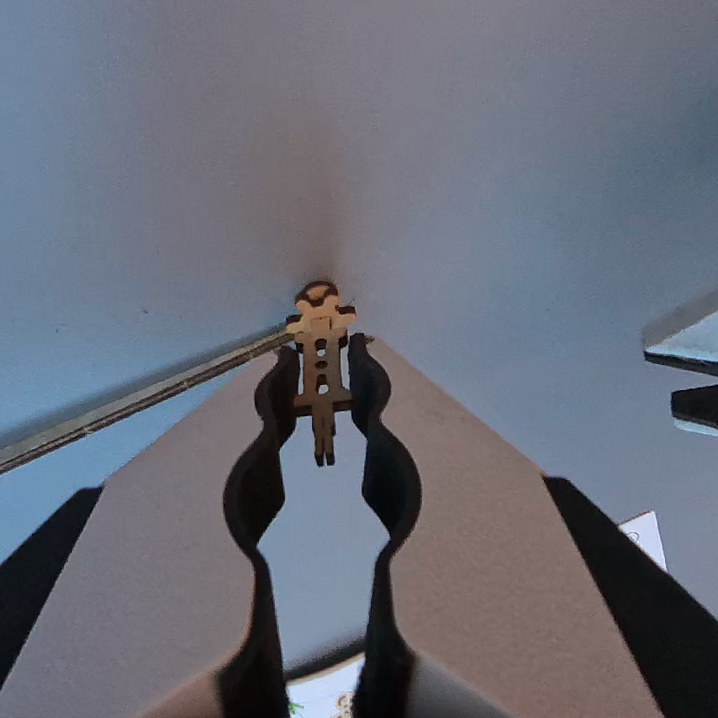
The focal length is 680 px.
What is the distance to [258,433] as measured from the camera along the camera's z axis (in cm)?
10.3

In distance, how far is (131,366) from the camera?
0.165 meters

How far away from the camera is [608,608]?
76 millimetres

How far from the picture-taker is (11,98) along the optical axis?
133 mm

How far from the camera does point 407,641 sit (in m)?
0.070

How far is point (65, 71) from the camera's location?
5.23 inches

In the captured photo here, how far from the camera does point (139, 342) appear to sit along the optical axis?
0.533 ft

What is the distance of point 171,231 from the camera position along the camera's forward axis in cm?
15.2
